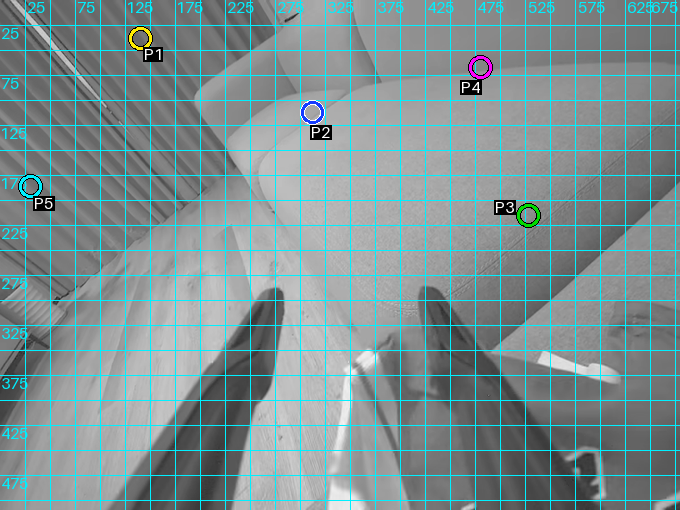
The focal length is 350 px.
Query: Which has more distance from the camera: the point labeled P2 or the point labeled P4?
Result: the point labeled P2
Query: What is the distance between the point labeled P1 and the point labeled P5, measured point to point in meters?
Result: 1.45 m
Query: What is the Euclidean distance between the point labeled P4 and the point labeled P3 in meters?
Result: 0.62 m
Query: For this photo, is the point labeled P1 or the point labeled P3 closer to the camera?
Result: the point labeled P3
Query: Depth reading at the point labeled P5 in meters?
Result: 2.74 m
